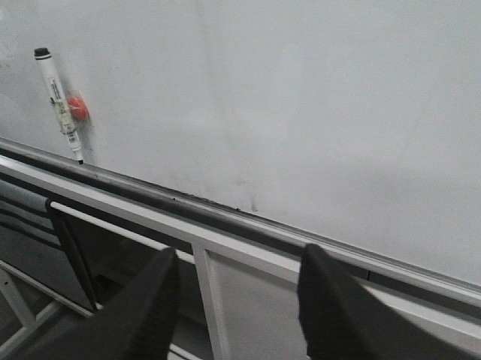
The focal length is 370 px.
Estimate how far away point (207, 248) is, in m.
0.43
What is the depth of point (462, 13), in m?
0.20
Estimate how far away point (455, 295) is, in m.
0.29
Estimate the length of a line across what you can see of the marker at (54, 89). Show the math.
Physical size ≈ 13.5 cm
Opposite edges: (40, 48), (81, 163)
Apparent size = √((81 - 40)² + (163 - 48)²) = 122 px
